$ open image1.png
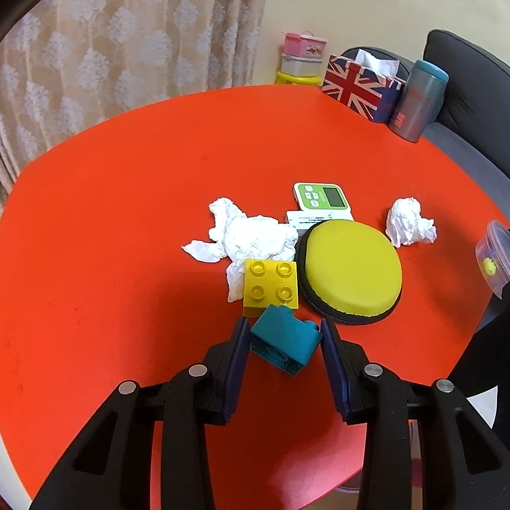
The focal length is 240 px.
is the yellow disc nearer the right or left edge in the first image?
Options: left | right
right
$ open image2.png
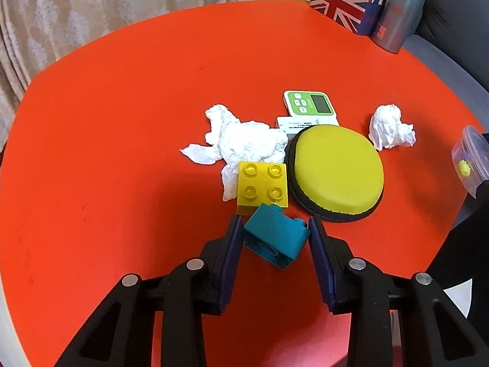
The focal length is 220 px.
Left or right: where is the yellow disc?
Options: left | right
right
